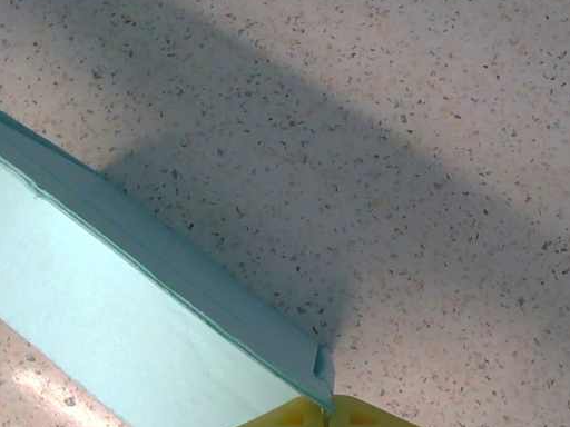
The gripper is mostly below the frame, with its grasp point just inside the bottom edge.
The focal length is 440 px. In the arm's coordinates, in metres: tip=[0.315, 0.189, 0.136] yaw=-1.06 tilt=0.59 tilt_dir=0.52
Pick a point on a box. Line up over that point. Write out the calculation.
Box: at (96, 308)
Going straight down, the gripper lands at: (326, 361)
Offset right in the image ≈ -0.063 m
Offset up in the image ≈ 0.025 m
Image right, in the arm's axes = (cos(yaw), sin(yaw)) = (cos(-1.06), sin(-1.06)) = (0.489, -0.872)
Image up, in the arm's axes = (-sin(yaw), cos(yaw)) = (0.872, 0.489)
Move = offset right × image right + offset up × image up = -0.063 × (0.489, -0.872) + 0.025 × (0.872, 0.489) = (-0.009, 0.067) m
Goal = tip + move = (0.315, 0.189) + (-0.009, 0.067) = (0.306, 0.256) m
Distance to move = √((-0.009)² + 0.067²) = 0.068 m
Lined up already (within 0.02 m)? 0.068 ≥ 0.02, so no
